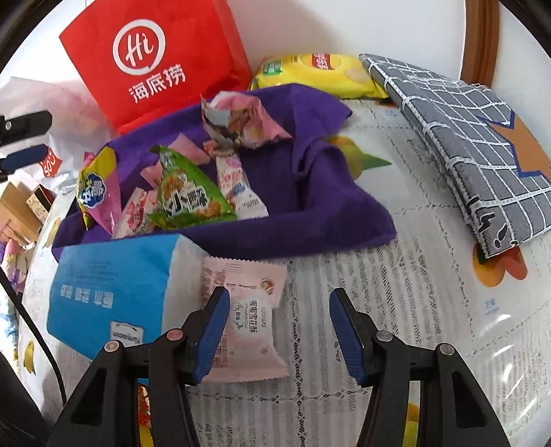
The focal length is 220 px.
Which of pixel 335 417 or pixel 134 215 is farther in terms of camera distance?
pixel 134 215

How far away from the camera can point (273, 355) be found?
0.366 ft

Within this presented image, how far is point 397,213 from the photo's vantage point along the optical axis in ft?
0.514

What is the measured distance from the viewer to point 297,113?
218mm

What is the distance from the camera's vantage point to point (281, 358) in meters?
0.115

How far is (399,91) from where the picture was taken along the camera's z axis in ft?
0.595

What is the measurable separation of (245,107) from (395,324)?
20.1cm

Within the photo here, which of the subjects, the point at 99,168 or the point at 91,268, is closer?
the point at 91,268

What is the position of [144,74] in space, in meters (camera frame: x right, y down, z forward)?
(-0.175, -0.202, 0.210)

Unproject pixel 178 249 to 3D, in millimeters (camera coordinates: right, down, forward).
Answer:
(-53, 14, 113)

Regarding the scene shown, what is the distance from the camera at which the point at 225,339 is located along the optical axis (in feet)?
0.358

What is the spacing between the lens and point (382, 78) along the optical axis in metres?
0.202

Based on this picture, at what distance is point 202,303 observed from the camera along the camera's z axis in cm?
12.3

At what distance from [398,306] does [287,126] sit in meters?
0.204

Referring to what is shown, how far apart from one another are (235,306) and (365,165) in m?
0.159

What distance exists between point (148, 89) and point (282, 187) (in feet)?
0.811

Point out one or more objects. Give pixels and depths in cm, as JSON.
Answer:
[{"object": "bench", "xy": [402, 297], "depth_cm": 12.4}, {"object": "pale pink packet", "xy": [246, 315], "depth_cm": 11.8}, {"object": "blue tissue pack", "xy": [112, 286], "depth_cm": 10.1}]
